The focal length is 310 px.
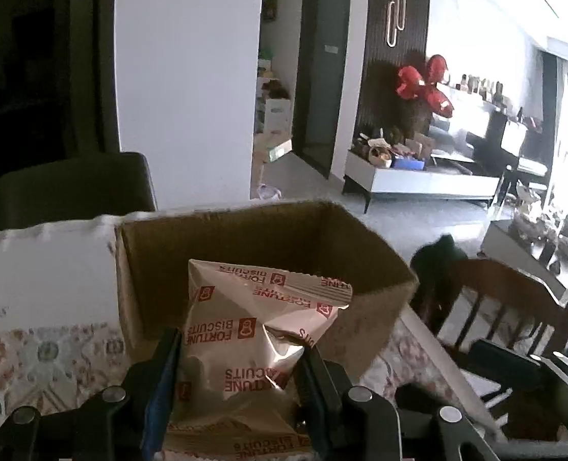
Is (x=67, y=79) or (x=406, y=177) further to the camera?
(x=406, y=177)

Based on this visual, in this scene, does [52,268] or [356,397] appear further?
[52,268]

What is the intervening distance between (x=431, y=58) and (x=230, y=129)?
7.025 feet

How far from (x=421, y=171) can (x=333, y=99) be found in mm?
1081

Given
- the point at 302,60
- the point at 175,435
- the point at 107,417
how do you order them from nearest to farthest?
the point at 107,417, the point at 175,435, the point at 302,60

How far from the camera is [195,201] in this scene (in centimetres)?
145.6

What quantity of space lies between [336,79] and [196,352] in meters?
3.054

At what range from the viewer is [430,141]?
244.7cm

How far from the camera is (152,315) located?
326 mm

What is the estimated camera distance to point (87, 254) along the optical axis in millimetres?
452

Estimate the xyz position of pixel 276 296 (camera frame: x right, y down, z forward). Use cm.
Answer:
(-0.2, 2.2, 10.6)

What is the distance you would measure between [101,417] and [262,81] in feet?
13.128

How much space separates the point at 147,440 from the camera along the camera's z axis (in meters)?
0.056

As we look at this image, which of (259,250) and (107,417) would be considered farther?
(259,250)

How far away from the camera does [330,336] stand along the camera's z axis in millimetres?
226

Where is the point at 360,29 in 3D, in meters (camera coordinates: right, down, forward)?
(0.674, -1.609, 2.100)

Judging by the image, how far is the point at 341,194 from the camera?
106.16 inches

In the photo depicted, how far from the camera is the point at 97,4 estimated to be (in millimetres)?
855

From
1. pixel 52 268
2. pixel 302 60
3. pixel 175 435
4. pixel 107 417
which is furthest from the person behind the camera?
pixel 302 60

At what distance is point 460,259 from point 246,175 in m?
1.170

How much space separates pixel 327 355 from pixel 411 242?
2.137 m

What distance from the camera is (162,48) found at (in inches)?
40.90

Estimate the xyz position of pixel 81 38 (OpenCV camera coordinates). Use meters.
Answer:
(-0.834, -0.881, 0.971)
